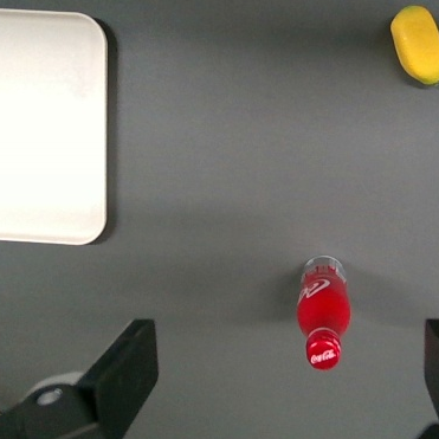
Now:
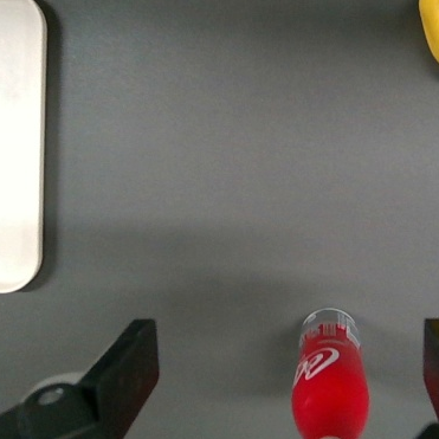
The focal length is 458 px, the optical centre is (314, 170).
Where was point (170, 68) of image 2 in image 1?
[202, 74]
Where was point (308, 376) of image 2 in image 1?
[308, 296]
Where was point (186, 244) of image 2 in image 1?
[215, 208]
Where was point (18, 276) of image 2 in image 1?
[88, 233]
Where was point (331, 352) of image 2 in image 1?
[324, 281]
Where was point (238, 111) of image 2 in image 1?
[254, 108]
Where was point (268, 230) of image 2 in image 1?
[277, 197]
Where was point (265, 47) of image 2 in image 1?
[274, 59]
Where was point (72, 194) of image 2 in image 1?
[128, 171]
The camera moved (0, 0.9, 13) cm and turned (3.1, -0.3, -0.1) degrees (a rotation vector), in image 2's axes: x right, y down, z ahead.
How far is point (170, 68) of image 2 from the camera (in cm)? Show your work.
Same point in image 1: (202, 74)
Lens distortion: small
With the camera's turn undone = (202, 74) rotated by (-3.1, 0.3, 0.1) degrees = (206, 100)
Disparity in x = 206 - 170 = 36 px
Pixels from centre = 206 - 314 = -108 px
Depth = (focal length * move right - pixels from centre * move ahead) / disparity = (458 * 0 - (-108) * 13) / 36 = (0 - (-1404)) / 36 = 1404 / 36 = 39.0 cm
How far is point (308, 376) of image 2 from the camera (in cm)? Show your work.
Same point in image 1: (308, 296)
Lens distortion: small
With the camera's turn undone = (308, 296) rotated by (-3.1, 0.3, 0.1) degrees = (310, 323)
Disparity in y = 323 - 376 = -53 px
Pixels from centre = 323 - 170 = 153 px
Depth = (focal length * move down - pixels from centre * move ahead) / disparity = (458 * 0.9 - 153 * 13) / (-53) = (412.2 - 1989) / (-53) = -1576.8 / (-53) = 29.8 cm
